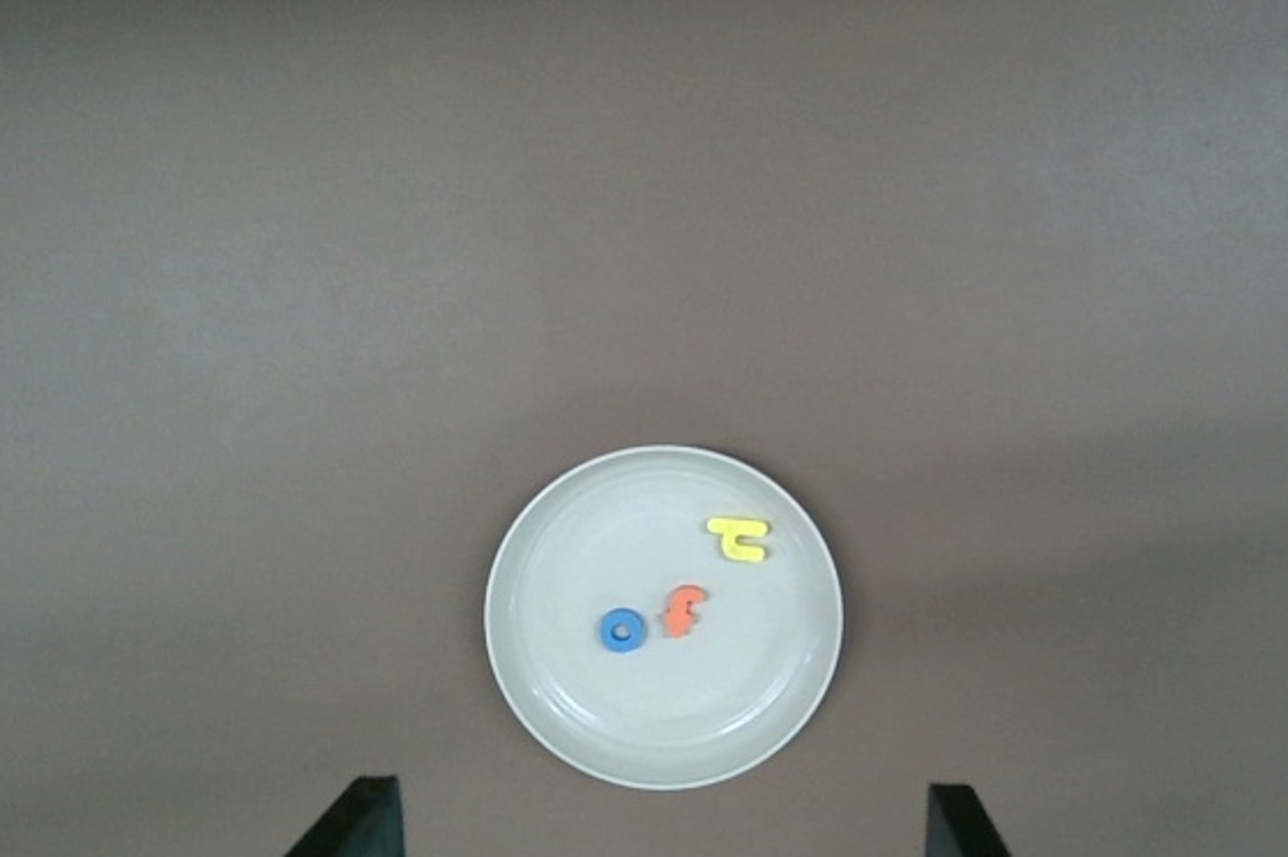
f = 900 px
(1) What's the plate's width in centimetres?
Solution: Something like 19.8 cm.
